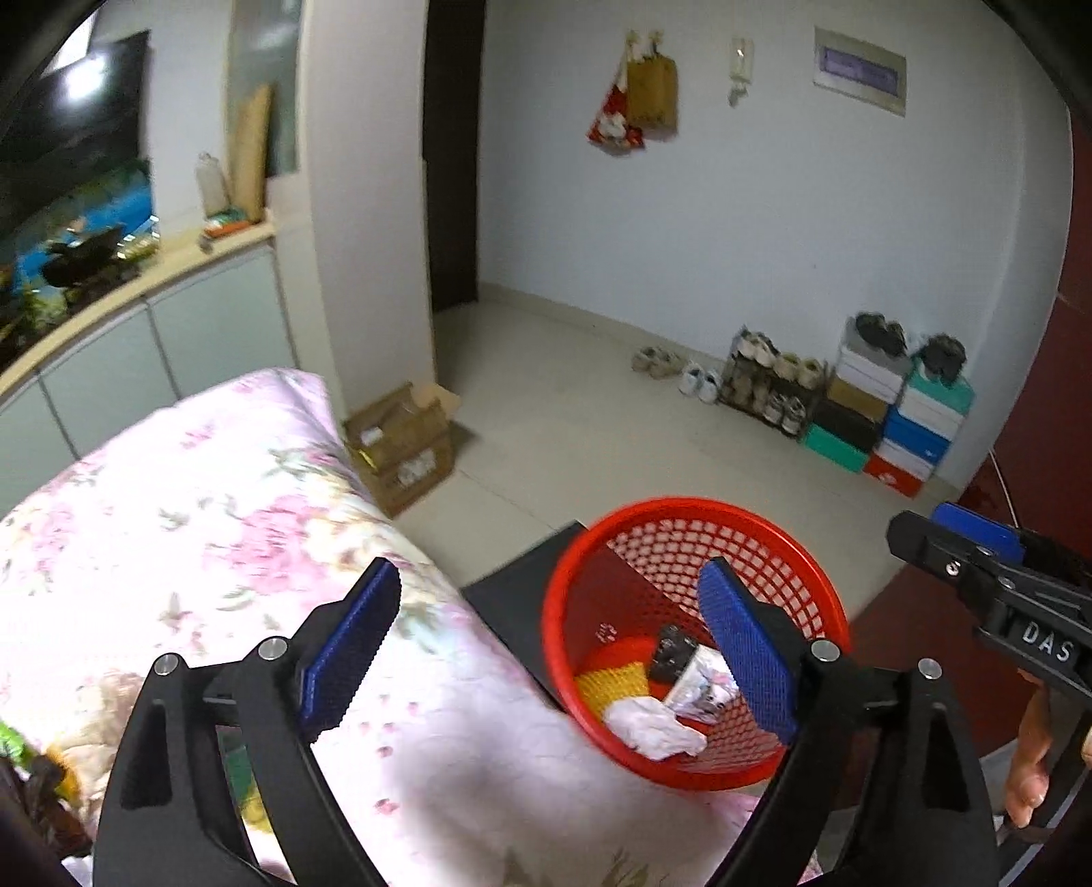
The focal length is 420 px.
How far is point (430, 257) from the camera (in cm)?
200.2
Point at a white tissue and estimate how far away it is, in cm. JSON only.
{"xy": [642, 722], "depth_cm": 29.1}
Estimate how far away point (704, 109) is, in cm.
118.0
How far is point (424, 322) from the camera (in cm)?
111.1
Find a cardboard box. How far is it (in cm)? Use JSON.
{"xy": [400, 439], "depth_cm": 102.2}
